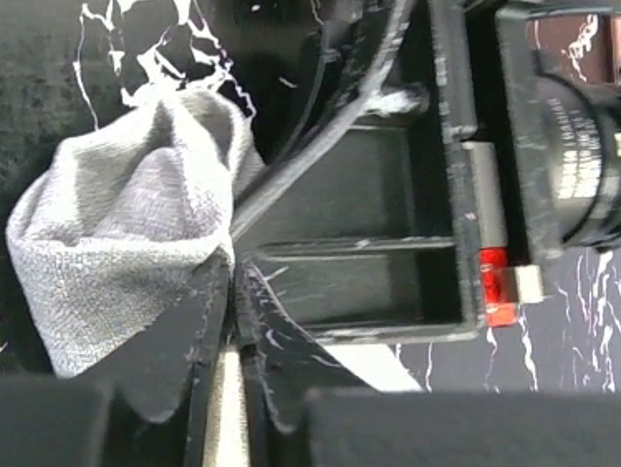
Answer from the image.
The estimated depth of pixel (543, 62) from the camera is 19.4 cm.
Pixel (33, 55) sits 15.9 cm from the camera.
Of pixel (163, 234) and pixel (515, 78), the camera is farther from pixel (515, 78).
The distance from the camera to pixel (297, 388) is 8.1 cm.
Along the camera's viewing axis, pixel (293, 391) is 8.0 cm out.
